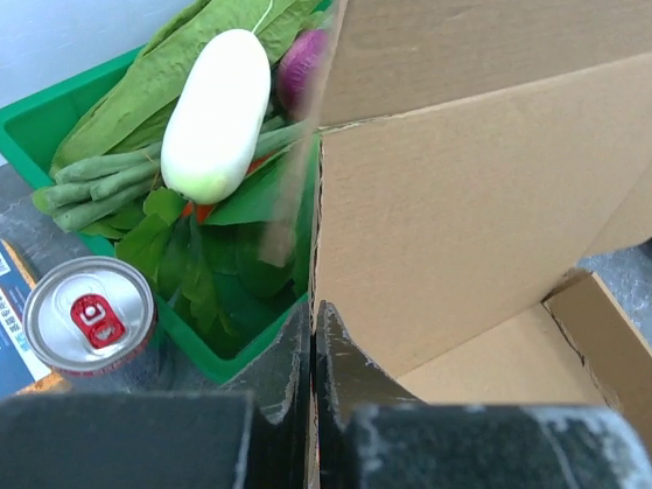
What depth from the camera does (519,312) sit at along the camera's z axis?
1.283 ft

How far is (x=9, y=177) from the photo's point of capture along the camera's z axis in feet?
1.16

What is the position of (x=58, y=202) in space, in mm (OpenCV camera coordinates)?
(-153, -24, 259)

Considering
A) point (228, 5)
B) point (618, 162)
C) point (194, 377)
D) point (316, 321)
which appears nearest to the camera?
point (316, 321)

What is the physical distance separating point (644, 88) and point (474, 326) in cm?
20.1

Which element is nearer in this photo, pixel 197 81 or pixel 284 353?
pixel 284 353

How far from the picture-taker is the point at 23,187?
13.86 inches

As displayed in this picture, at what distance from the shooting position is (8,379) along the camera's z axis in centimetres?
25.9

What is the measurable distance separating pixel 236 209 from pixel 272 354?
0.670ft

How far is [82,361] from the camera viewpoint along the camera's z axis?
0.18 m

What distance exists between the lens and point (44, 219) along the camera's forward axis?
1.127 ft

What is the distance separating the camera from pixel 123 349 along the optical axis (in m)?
0.19

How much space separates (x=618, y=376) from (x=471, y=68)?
0.33 m

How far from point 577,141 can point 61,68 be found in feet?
1.25

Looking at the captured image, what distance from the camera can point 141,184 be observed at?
0.30m

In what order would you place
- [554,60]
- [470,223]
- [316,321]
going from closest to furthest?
[316,321]
[554,60]
[470,223]

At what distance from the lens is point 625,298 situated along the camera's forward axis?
0.44 meters

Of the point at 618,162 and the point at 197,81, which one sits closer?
the point at 618,162

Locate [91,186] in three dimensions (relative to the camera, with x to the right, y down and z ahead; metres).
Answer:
(-0.141, -0.035, 0.273)

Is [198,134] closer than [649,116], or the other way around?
[649,116]

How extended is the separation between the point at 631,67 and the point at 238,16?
26.3 cm

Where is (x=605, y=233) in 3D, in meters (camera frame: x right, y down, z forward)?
(0.205, -0.008, 0.335)

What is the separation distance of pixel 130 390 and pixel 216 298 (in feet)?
0.29
